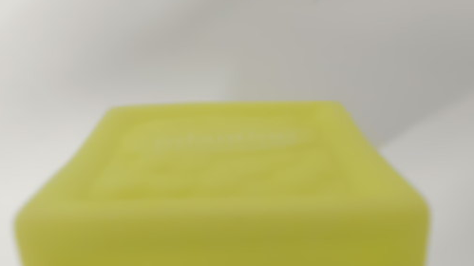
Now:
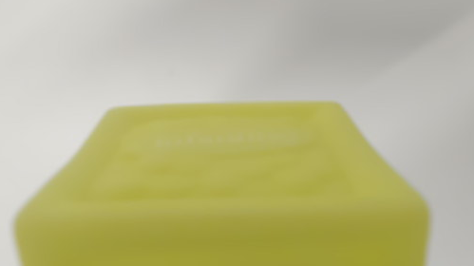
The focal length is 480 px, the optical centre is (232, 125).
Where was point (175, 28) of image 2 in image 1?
[150, 49]
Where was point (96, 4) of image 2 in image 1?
[38, 16]
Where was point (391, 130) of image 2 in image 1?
[451, 189]
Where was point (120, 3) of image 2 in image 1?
[71, 15]
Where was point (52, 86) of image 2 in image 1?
out of view
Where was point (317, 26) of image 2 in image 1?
[351, 46]
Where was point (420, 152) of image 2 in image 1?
out of view
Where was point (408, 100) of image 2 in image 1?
out of view
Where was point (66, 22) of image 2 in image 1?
out of view
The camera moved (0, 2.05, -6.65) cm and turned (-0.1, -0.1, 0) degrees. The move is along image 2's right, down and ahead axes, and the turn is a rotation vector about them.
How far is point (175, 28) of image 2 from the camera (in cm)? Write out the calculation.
In image 1: (150, 49)
Lens distortion: small
Corrected for the turn = (150, 49) rotated by (0.1, 0.1, 0) degrees = (151, 48)
Parallax in x = 151 - 175 = -24 px
Pixels from centre = 151 - 232 = -81 px
Depth = (focal length × move right - pixels from centre × move ahead) / parallax = (480 × 0 - (-81) × (-6.65)) / (-24) = (0 - 538.65) / (-24) = -538.65 / (-24) = 22.4 cm
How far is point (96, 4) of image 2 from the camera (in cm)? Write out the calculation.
In image 1: (38, 16)
Lens distortion: small
Corrected for the turn = (38, 16) rotated by (0.1, 0.1, 0) degrees = (39, 15)
Parallax in x = 39 - 96 = -57 px
Pixels from centre = 39 - 232 = -193 px
Depth = (focal length × move right - pixels from centre × move ahead) / parallax = (480 × 0 - (-193) × (-6.65)) / (-57) = (0 - 1283.45) / (-57) = -1283.45 / (-57) = 22.5 cm
